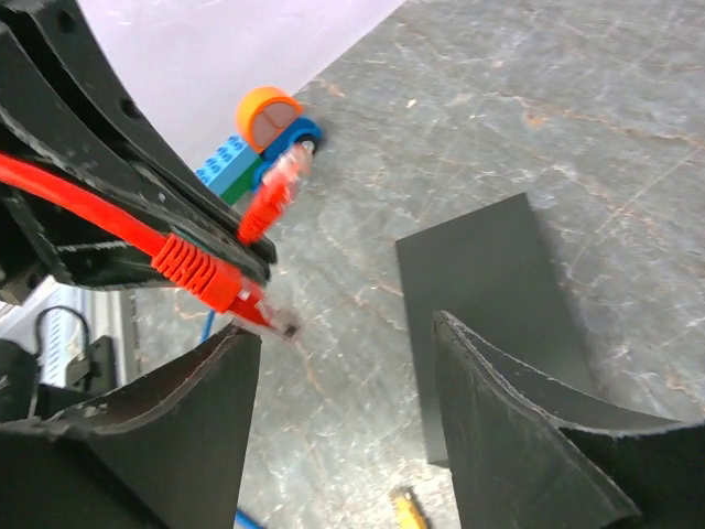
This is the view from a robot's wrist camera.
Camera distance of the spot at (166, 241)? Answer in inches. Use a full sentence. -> In camera coordinates, the spot at (166, 241) has a depth of 4.6 in.
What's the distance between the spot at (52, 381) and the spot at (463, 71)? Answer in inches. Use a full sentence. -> As the crow flies, the spot at (52, 381) to the spot at (463, 71) is 22.2 in.
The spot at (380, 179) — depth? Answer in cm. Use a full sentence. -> The distance between the lens and the spot at (380, 179) is 43.2 cm.
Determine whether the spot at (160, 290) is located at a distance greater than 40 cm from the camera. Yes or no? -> Yes
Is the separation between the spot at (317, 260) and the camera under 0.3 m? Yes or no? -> No
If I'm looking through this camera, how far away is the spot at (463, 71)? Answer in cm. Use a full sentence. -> The spot at (463, 71) sits 44.1 cm from the camera.
